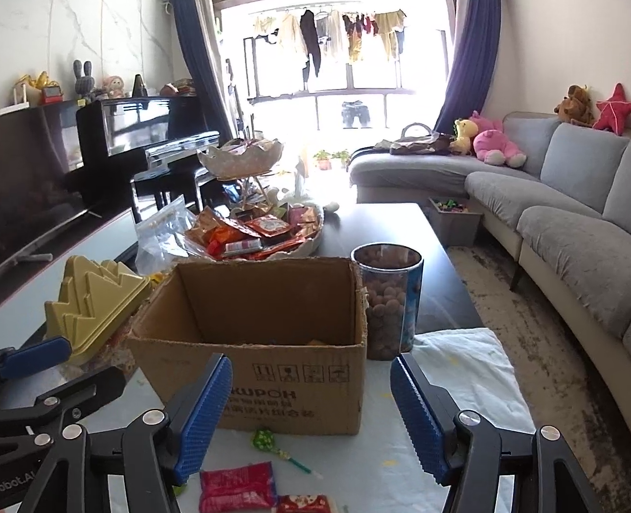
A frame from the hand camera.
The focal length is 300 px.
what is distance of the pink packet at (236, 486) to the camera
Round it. 0.22 m
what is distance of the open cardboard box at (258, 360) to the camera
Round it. 0.23 m
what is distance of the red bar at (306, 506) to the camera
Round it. 0.20 m
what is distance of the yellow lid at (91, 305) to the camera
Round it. 0.33 m
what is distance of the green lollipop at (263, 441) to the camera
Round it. 0.27 m
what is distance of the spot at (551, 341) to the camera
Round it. 0.85 m
